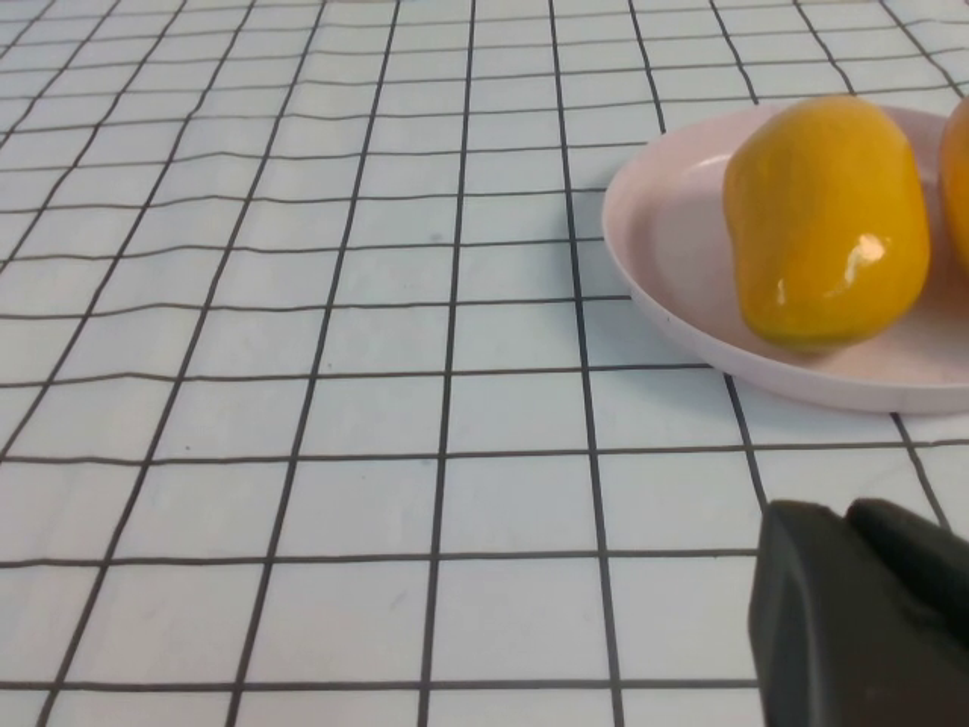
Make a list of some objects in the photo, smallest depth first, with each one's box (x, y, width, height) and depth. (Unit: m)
1. yellow mango: [722, 95, 209, 255], 0.294 m
2. yellow mango: [939, 98, 30, 172], 0.340 m
3. pink plate: [603, 106, 366, 307], 0.382 m

